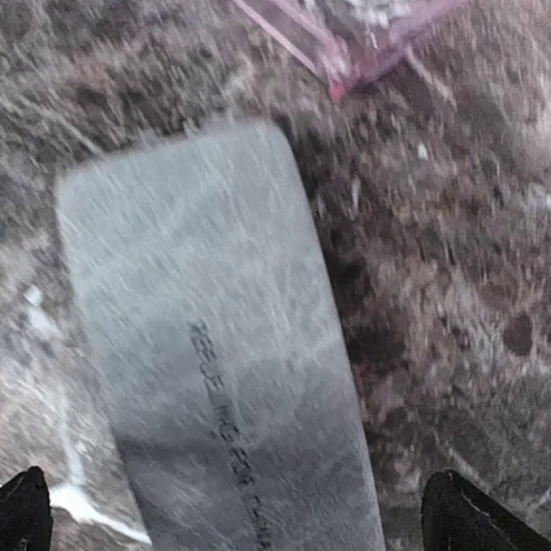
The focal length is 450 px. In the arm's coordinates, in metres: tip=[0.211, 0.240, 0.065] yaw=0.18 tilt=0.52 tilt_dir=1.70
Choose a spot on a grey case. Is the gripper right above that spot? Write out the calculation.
Grey case: pixel (199, 276)
Spot straight below the gripper: (234, 479)
Error right in the picture ≈ -0.009 m
Error up in the picture ≈ 0.053 m
Picture right, in the arm's axes = (cos(yaw), sin(yaw)) = (cos(0.18), sin(0.18)) = (0.984, 0.179)
Picture up, in the arm's axes = (-sin(yaw), cos(yaw)) = (-0.179, 0.984)
Move = error right × picture right + error up × picture up = -0.009 × (0.984, 0.179) + 0.053 × (-0.179, 0.984) = (-0.018, 0.051) m
Goal = tip + move = (0.211, 0.240) + (-0.018, 0.051) = (0.193, 0.291) m
Length of the move = √((-0.018)² + 0.051²) = 0.054 m
Lined up (within 0.02 m)? 0.054 ≥ 0.02, so no
